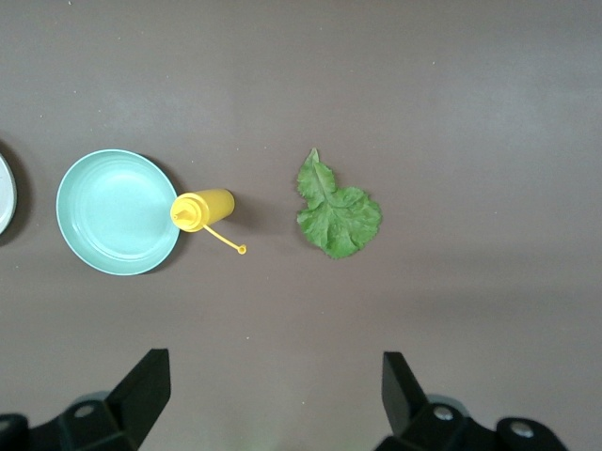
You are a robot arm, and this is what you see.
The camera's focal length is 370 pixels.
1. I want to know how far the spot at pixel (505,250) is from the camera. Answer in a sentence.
The depth is 0.567 m.
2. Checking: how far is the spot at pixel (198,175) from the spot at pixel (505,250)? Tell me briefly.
Roughly 0.497 m in a straight line.
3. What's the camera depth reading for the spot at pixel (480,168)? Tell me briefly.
0.549 m, roughly.
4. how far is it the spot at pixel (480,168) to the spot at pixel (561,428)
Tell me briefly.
Roughly 0.468 m in a straight line.
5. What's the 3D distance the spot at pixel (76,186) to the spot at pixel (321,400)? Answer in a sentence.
It's about 0.535 m.
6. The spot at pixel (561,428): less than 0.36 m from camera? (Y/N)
N
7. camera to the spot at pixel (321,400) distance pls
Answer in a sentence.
It's roughly 0.626 m from the lens.
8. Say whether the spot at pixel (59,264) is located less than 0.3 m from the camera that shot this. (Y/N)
N
